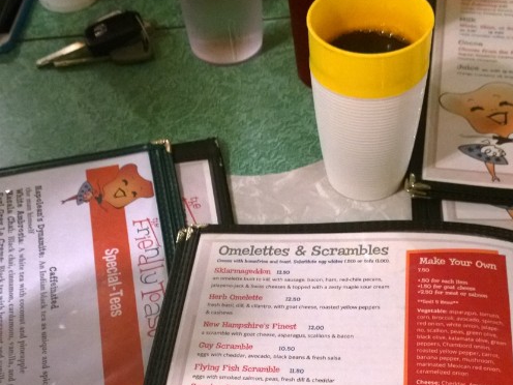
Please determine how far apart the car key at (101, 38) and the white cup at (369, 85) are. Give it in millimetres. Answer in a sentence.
It's about 257mm.
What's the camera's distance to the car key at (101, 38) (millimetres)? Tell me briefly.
Roughly 722mm from the viewpoint.
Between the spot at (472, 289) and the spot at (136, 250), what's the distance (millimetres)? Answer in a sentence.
They're about 205mm apart.
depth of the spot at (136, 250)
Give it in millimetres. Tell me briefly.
Close to 606mm.
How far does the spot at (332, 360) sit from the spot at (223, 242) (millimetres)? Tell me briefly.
roughly 103mm
